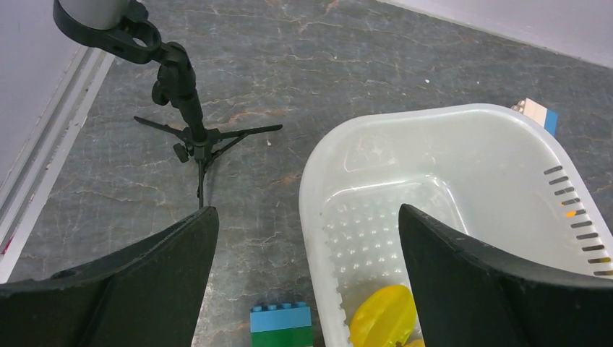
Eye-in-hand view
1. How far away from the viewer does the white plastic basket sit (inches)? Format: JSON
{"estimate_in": 14.9}
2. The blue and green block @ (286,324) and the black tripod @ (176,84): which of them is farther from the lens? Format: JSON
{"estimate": "blue and green block"}
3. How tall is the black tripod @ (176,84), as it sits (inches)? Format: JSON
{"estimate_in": 8.1}
